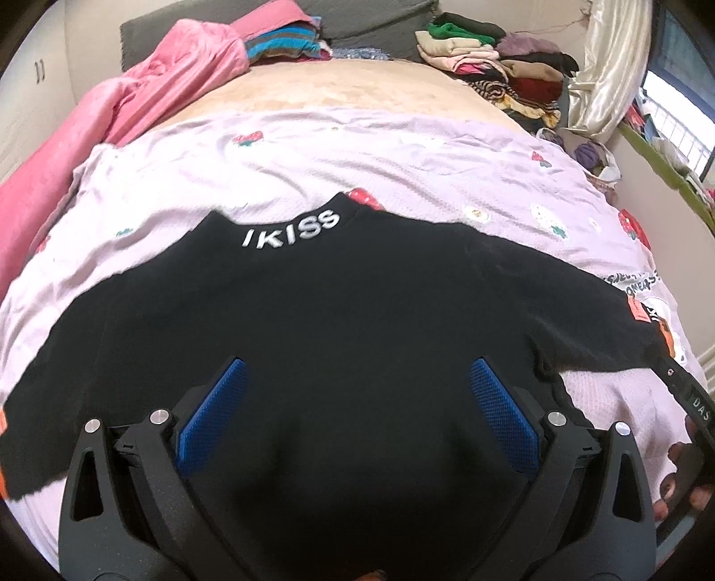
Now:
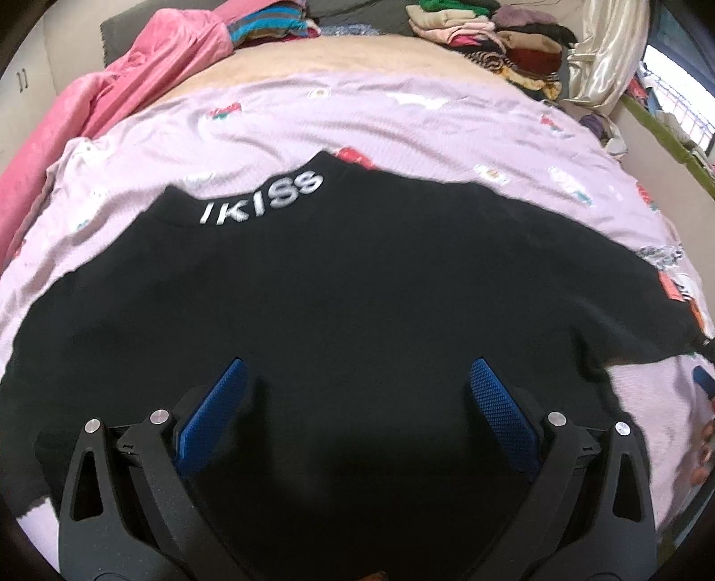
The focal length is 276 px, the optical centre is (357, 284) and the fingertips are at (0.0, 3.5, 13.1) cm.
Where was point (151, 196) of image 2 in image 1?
[194, 216]
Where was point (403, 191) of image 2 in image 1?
[402, 228]
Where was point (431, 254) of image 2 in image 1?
[419, 279]
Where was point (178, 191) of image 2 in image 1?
[221, 217]
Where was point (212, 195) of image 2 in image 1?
[247, 221]
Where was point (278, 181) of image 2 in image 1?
[306, 218]
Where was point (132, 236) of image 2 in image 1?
[180, 249]
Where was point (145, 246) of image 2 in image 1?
[194, 259]
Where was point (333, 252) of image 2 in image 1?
[347, 275]
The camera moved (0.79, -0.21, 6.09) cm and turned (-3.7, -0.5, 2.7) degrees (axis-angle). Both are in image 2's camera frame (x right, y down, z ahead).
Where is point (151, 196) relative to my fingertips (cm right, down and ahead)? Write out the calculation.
Match in image 1: (194, 216)
Lens distortion: too large to triangulate
Depth: about 18.6 cm
Right of the camera: about -18.4 cm
Down from the camera: about -7.9 cm
From the fingertips = (right, down, depth) - fingertips = (-18.4, -7.9, 18.6) - (0.0, 3.5, 13.1) = (-18.4, -11.4, 5.5) cm
Between the fingers? no
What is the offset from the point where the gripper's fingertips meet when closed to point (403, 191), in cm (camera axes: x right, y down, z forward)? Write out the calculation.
Match in image 1: (402, 228)
Lens distortion: too large to triangulate
Depth: about 19.5 cm
Right of the camera: about 3.5 cm
Down from the camera: about -6.9 cm
From the fingertips = (right, down, depth) - fingertips = (3.5, -6.9, 19.5) - (0.0, 3.5, 13.1) = (3.5, -10.4, 6.4) cm
Between the fingers? no
